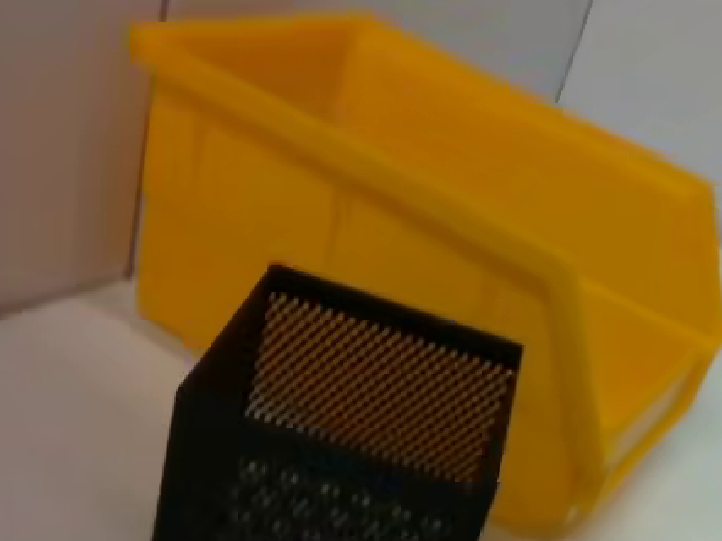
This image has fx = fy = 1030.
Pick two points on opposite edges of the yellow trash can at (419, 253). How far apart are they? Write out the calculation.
Actual span ≈ 25.0 cm
Edges: (153, 111), (690, 399)
Span in pixels = √((690 - 153)² + (399 - 111)²) = 609 px
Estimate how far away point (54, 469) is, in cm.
34.7
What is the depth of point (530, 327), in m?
0.335
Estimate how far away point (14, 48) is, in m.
0.349
